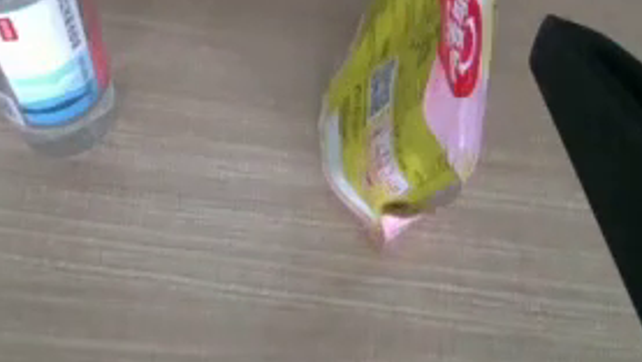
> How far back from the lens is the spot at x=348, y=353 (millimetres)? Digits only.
378
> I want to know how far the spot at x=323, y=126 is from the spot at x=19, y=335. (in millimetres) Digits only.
183
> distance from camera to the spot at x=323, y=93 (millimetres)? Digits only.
417
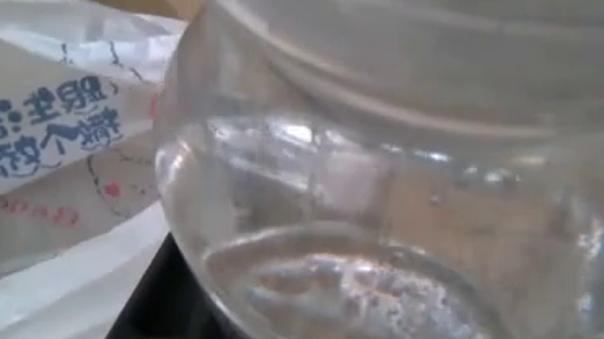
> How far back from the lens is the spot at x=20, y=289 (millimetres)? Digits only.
233
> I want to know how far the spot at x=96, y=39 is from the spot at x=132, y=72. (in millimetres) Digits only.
30
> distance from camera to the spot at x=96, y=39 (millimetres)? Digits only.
342
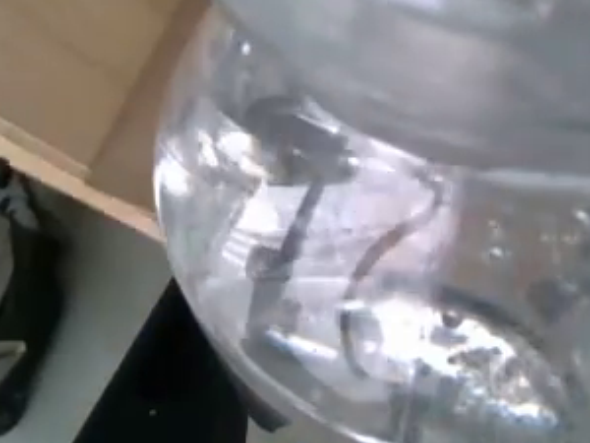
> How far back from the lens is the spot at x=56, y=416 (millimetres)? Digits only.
1914
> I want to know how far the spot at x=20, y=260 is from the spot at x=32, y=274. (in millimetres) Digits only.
59
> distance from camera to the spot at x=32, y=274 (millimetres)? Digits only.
2001
